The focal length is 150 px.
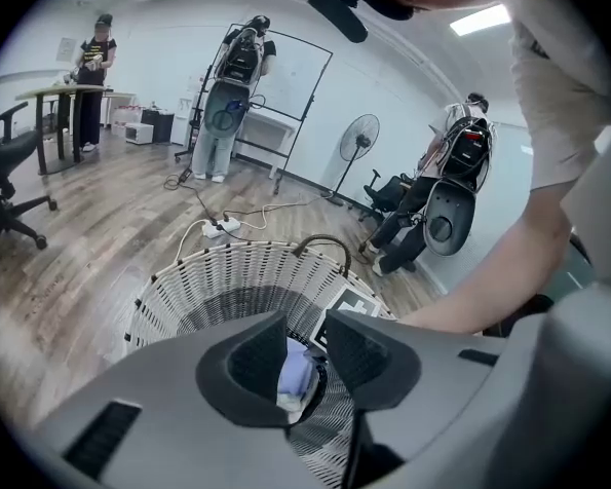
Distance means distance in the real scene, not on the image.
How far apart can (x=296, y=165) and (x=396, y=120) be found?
200.2cm

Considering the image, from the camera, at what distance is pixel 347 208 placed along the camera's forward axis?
2.480 metres

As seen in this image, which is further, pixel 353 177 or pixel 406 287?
pixel 353 177

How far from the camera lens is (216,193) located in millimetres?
1123

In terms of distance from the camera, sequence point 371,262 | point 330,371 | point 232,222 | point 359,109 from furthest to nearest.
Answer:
point 359,109 → point 371,262 → point 232,222 → point 330,371

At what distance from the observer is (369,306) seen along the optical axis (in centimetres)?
19.3

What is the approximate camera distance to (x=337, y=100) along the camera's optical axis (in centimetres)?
185.6

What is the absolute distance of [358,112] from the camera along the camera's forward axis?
1.977 metres

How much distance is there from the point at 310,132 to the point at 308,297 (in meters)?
2.594

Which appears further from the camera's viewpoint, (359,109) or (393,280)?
(359,109)

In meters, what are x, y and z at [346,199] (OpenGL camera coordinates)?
(0.793, 0.861, -2.872)

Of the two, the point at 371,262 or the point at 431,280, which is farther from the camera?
the point at 431,280

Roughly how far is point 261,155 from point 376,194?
1.934 meters

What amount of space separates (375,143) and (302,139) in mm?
1280

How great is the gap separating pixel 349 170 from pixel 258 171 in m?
1.574

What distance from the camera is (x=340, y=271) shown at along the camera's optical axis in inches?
12.70

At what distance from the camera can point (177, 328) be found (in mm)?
213

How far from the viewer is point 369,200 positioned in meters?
2.935

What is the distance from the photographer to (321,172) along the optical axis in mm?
2548

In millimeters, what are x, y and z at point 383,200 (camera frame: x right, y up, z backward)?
(1111, 616, -2025)

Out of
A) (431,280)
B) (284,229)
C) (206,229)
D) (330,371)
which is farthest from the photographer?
(431,280)

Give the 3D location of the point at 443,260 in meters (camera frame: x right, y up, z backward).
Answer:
(1.796, -0.224, -1.645)

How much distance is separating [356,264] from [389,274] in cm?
39.1
